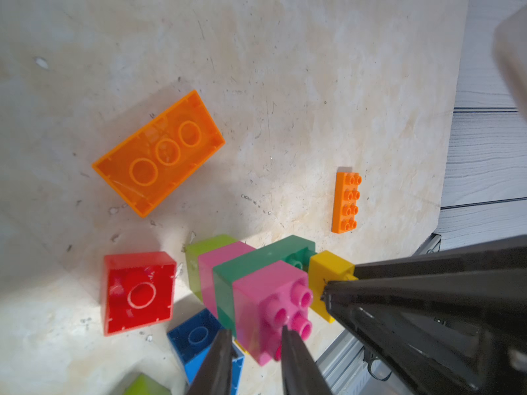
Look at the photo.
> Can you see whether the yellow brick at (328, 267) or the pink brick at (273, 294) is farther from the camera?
The yellow brick.
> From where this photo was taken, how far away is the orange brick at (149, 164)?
11.2cm.
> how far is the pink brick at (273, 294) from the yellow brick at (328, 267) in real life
4.2cm.
